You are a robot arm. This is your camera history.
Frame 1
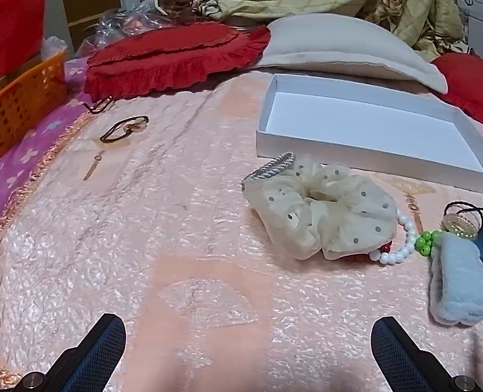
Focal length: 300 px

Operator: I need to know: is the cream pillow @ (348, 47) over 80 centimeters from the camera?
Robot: nope
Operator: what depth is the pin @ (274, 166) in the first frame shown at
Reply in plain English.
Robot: Looks like 27.5 centimeters.
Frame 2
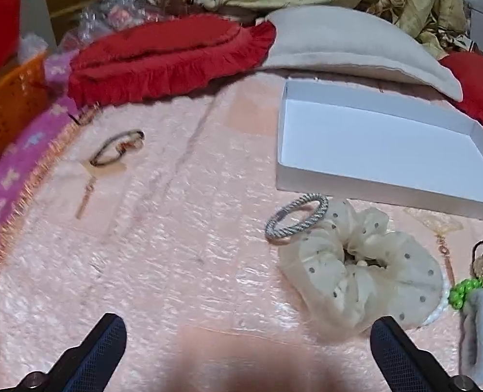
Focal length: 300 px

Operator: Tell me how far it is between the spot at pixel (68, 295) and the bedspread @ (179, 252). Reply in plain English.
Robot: It's about 10.7 centimeters.
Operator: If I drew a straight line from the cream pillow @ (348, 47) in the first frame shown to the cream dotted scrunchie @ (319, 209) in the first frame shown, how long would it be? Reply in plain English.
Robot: Just about 44.5 centimeters.
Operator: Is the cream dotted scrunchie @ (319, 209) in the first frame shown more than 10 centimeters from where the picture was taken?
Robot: yep
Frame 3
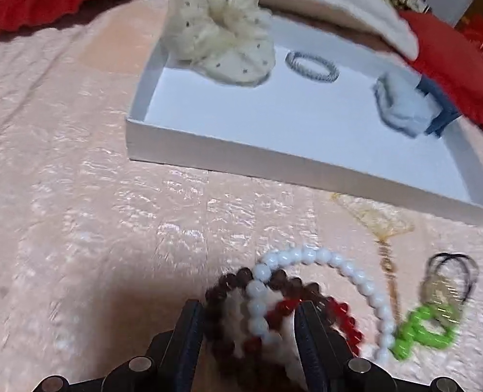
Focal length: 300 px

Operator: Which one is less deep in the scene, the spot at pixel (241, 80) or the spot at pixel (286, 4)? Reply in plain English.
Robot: It looks like the spot at pixel (241, 80) is nearer.
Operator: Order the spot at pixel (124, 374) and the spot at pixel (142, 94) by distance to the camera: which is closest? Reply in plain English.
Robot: The spot at pixel (124, 374), it seems.
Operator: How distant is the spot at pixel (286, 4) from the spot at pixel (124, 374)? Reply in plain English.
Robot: Close to 44.7 centimeters.
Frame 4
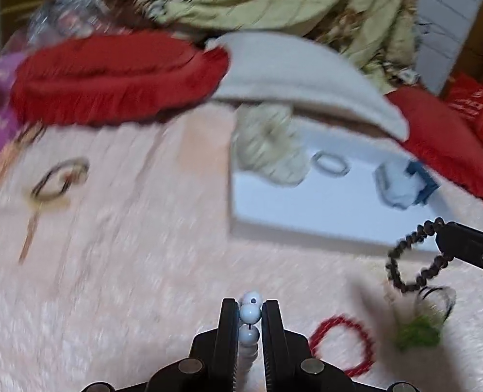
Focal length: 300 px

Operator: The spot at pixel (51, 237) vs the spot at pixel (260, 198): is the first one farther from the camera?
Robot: nope
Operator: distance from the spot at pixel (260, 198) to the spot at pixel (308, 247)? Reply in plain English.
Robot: approx 8.2 centimeters
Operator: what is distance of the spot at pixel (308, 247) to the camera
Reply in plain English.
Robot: It's roughly 30.3 centimeters from the lens.
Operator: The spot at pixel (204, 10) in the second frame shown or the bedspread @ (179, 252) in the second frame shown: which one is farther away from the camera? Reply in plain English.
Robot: The spot at pixel (204, 10) in the second frame shown is the farther one.
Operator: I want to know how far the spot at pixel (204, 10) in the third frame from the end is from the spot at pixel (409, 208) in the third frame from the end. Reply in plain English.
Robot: I'd say 85.6 centimeters.
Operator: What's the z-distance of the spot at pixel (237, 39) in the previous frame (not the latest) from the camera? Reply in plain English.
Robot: 23.9 centimeters.
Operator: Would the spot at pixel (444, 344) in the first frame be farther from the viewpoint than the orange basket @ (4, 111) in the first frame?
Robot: nope
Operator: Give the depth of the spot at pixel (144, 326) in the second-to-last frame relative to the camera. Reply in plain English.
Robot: Maybe 12.6 centimeters.
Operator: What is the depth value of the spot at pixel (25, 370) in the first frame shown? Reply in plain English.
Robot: Somewhere near 15.8 centimeters.
